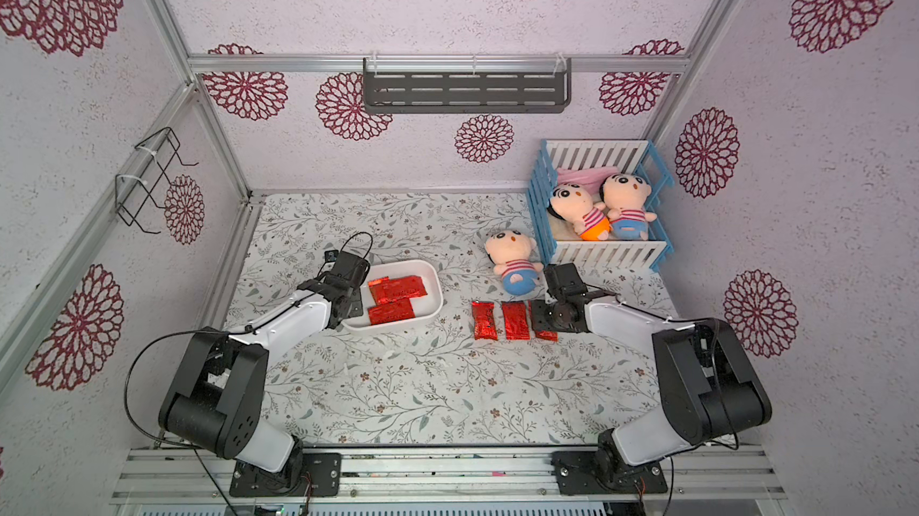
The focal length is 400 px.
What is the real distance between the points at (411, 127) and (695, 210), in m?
0.746
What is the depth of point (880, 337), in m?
0.590
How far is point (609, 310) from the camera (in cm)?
62.7
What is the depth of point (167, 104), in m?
0.902
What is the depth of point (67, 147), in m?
0.644
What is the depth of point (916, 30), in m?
0.544
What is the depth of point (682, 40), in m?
0.940
